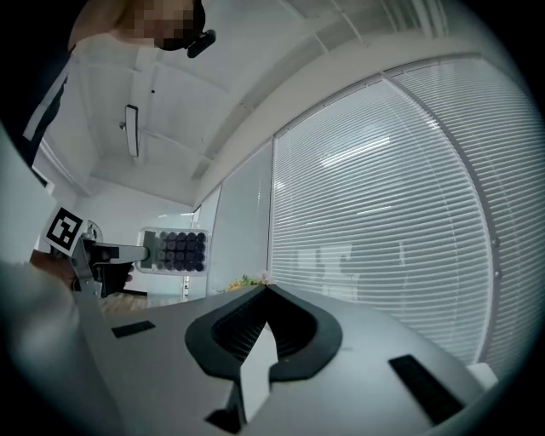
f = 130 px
Estimate the true distance between the surface at [345, 154] and the surface at [261, 196].
Answer:
640 mm
Which one is closer up, the surface at [265, 185] or the surface at [204, 284]?
Answer:
The surface at [265, 185]
Given the surface at [345, 154] and the surface at [325, 124], return the one farther from the camera.
Answer:
The surface at [325, 124]
hey which is further back, the surface at [321, 134] or the surface at [261, 196]
Answer:
The surface at [261, 196]
What's the depth of the surface at [190, 204] in this frame?
Answer:
2725 mm
Between the surface at [321, 134] and the surface at [204, 284], what's the distance?
Answer:
1925 mm
